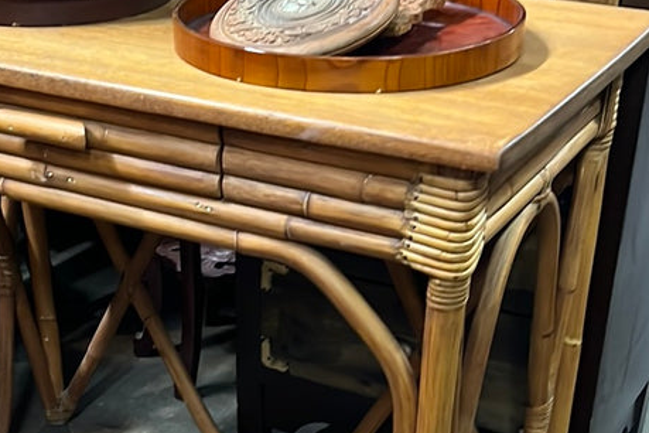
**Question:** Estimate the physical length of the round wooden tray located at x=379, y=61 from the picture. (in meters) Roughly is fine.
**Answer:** Approx. 0.4 meters.

